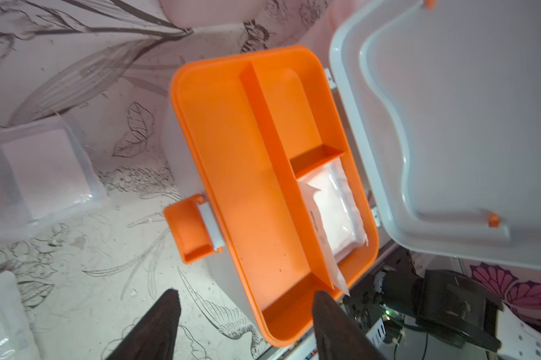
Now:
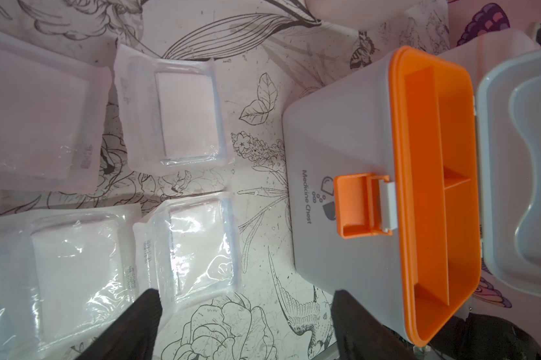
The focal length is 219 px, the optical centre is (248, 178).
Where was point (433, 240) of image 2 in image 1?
[306, 228]
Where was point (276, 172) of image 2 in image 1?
[171, 193]
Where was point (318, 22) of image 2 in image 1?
[188, 31]
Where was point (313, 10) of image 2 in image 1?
[176, 22]
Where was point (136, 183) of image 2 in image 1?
[6, 252]
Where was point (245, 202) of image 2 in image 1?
[139, 233]
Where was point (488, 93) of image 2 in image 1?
[342, 63]
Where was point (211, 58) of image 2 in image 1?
[63, 109]
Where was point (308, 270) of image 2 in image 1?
[218, 280]
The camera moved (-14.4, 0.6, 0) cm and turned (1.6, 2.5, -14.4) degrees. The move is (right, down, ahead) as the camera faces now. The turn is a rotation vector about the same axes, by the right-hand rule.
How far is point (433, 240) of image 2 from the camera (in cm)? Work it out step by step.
Same point in image 1: (306, 228)
Lens distortion: small
Without the rotation = (306, 228) rotated by (-1.6, -2.5, 14.4) degrees = (281, 246)
Shift in x = 281 - 433 = -152 px
Pixels from centre = 281 - 248 = 33 px
Depth = (focal length × move right - pixels from centre × move ahead) / shift = (219 × (-14.4) - 33 × 0) / (-152) = (-3153.6 - 0) / (-152) = -3153.6 / (-152) = 20.7 cm
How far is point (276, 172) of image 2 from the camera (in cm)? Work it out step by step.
Same point in image 1: (171, 193)
Lens distortion: small
Without the rotation = (171, 193) rotated by (-1.6, -2.5, 14.4) degrees = (158, 178)
Shift in x = 158 - 276 = -118 px
Pixels from centre = 158 - 248 = -90 px
Depth = (focal length × move right - pixels from centre × move ahead) / shift = (219 × (-14.4) - (-90) × 0) / (-118) = (-3153.6 - 0) / (-118) = -3153.6 / (-118) = 26.7 cm
